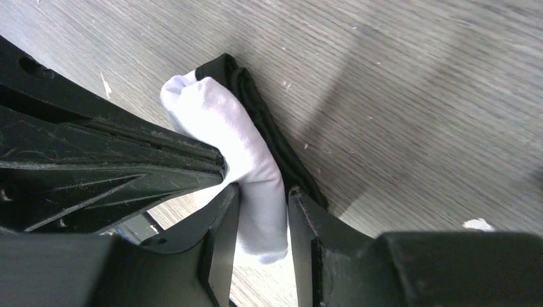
what depth is the point at (155, 107) at
=> Approximately 21 cm
Please tell me the depth of the point at (468, 25) as seen from the camera.
=> Approximately 10 cm
How far is the point at (213, 22) from me, looking through this camera?
=> Approximately 16 cm
Is the point at (153, 120) or the point at (41, 80) the nearer one?
=> The point at (41, 80)
Depth to the point at (474, 159), please.
=> Approximately 11 cm
Estimate, in the real 3D scene, the distance from the point at (155, 107) to the point at (41, 80).
=> Approximately 12 cm
